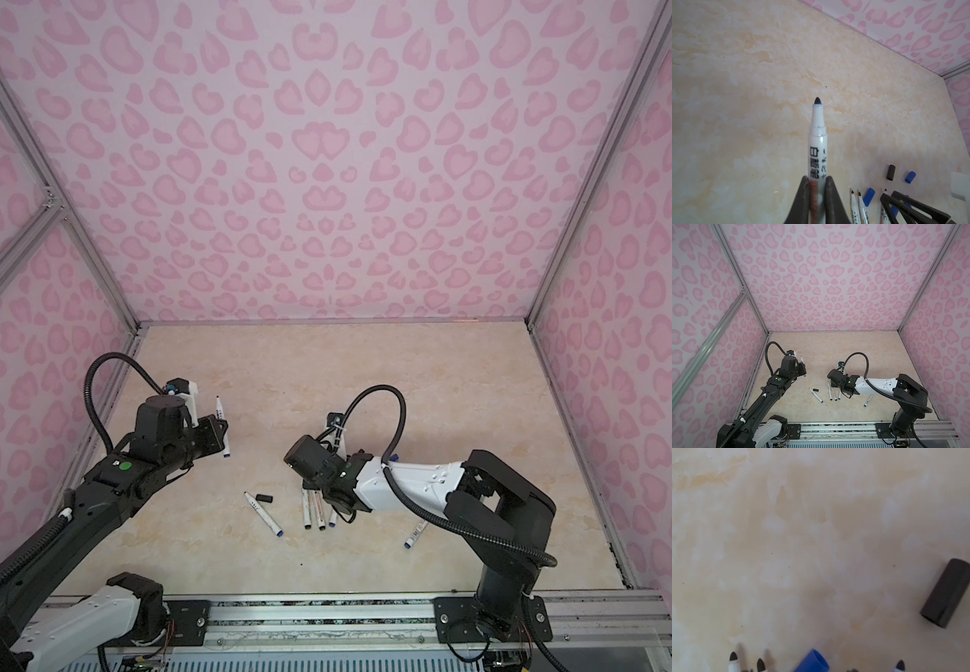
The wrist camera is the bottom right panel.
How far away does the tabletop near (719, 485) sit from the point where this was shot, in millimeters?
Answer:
Roughly 180 millimeters.
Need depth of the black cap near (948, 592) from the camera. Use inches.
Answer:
Depth: 4.9 inches.
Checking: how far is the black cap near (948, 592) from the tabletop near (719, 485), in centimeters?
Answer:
My estimate is 16.5 centimeters.
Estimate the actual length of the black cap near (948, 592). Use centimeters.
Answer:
My estimate is 3.5 centimeters.
